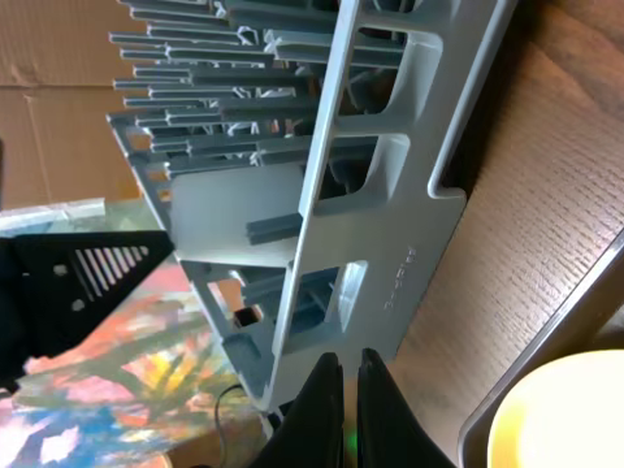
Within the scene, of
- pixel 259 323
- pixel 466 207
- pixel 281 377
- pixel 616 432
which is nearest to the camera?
pixel 616 432

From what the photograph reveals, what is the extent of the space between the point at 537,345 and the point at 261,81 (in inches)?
9.67

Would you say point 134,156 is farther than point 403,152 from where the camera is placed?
Yes

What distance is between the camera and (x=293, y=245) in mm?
280

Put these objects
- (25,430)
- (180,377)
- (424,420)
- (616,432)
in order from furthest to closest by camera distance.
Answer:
(180,377)
(25,430)
(424,420)
(616,432)

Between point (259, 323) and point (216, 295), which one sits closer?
point (259, 323)

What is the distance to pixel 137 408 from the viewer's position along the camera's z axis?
124.2 centimetres

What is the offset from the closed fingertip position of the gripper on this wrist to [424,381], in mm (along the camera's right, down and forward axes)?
(71, 67, 189)

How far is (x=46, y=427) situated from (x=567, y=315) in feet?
4.157

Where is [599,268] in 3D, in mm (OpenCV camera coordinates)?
(121, 15, 169)

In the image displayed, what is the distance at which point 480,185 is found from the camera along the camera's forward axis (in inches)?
8.50

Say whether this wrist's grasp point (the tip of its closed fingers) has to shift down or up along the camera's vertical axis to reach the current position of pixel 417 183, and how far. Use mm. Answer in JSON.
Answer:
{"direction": "up", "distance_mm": 57}

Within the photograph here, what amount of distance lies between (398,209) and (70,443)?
1343 mm

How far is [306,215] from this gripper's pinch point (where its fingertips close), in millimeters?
89

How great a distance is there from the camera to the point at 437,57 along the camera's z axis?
0.153m

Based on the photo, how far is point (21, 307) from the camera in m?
0.228

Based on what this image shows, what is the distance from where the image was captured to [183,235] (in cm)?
27.0

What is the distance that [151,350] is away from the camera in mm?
1100

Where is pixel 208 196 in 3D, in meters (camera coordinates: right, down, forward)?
(-0.065, -0.023, 0.272)

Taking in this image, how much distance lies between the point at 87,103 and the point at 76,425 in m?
0.904

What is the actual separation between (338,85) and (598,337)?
0.154 m

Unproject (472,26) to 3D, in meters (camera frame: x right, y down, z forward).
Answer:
(0.060, -0.077, 0.151)

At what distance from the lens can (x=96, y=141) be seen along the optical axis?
2.256 ft

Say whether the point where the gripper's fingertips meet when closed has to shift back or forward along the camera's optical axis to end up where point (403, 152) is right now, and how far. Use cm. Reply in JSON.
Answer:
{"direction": "forward", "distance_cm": 8.0}

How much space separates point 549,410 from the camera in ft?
0.645

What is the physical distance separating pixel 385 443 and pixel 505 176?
0.176 meters

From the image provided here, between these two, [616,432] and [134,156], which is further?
[134,156]
